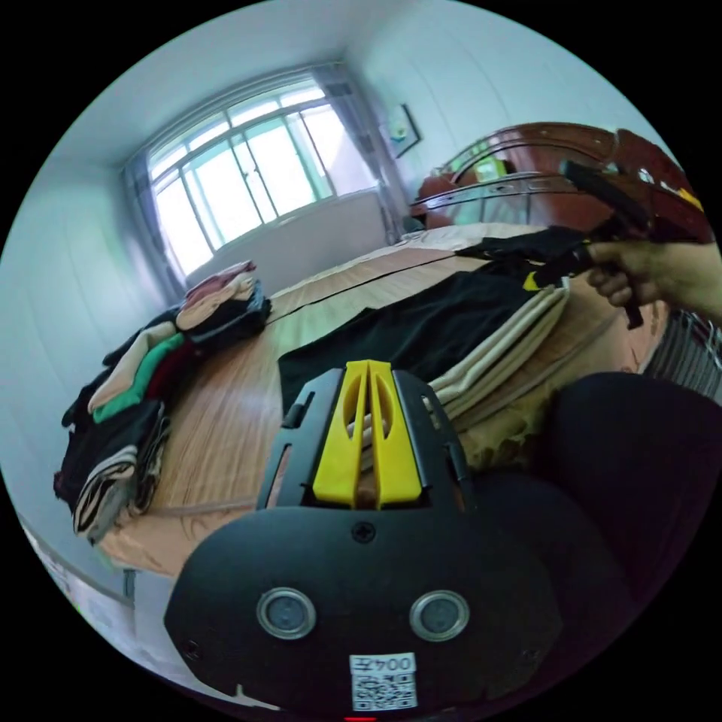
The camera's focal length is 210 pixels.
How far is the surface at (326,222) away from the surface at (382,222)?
Around 69cm.
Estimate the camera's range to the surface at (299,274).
Around 236cm.
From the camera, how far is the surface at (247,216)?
Around 196cm.
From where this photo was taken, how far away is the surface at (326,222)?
Around 217cm.
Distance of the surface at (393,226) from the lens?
Around 222cm.
